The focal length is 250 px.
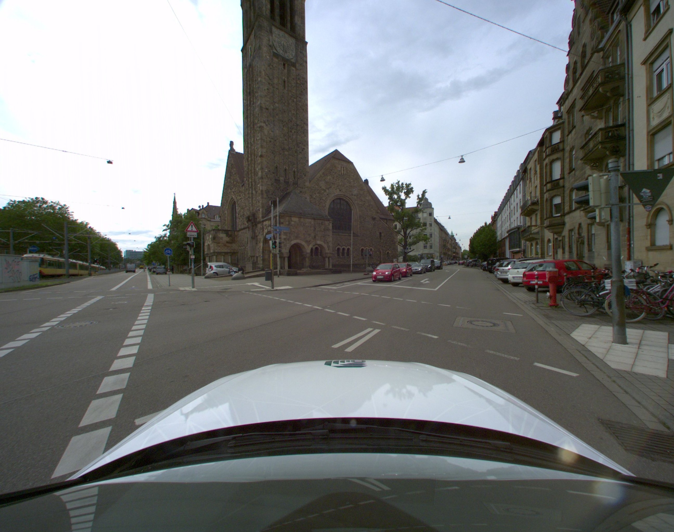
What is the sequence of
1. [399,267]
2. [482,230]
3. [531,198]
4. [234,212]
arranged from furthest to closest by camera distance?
1. [482,230]
2. [234,212]
3. [531,198]
4. [399,267]

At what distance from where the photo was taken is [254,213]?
33.5m

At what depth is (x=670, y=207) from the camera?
11.5 metres

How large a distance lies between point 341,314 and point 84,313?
27.2 ft

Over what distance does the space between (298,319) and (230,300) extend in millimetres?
5651

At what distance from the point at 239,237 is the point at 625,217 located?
134 feet

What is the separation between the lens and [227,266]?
31598 millimetres

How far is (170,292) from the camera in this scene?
49.9 ft

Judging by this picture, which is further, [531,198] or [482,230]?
[482,230]

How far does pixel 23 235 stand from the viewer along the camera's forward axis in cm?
6386

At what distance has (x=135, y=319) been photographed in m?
7.04

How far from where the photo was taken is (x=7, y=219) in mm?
63797

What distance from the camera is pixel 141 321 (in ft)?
22.4

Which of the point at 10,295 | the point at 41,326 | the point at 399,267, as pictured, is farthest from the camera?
the point at 399,267

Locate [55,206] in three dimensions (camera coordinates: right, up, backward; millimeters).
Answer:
(-80387, 16102, -70765)

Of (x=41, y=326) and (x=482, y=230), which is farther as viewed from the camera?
(x=482, y=230)

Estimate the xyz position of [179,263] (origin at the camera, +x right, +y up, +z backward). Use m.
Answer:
(-30.31, 0.24, -47.07)

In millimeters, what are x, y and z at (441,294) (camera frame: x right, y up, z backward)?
(4630, -1393, -11681)

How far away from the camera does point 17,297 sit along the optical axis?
1269 cm

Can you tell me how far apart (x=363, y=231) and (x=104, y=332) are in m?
40.8

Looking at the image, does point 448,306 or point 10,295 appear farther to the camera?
point 10,295

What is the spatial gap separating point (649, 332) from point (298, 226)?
88.6 feet

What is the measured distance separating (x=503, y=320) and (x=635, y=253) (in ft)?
48.0
